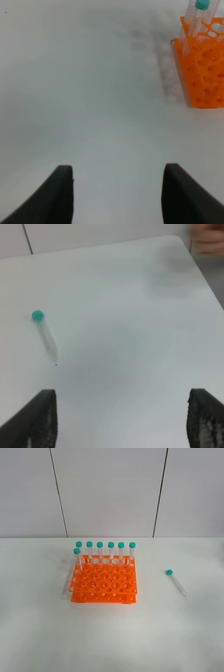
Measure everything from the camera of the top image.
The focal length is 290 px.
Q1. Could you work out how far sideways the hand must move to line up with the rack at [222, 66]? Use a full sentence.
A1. The off-center distance of the rack at [222, 66] from the gripper centerline is 15.0 centimeters right.

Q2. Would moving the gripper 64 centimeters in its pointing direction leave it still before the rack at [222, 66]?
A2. no

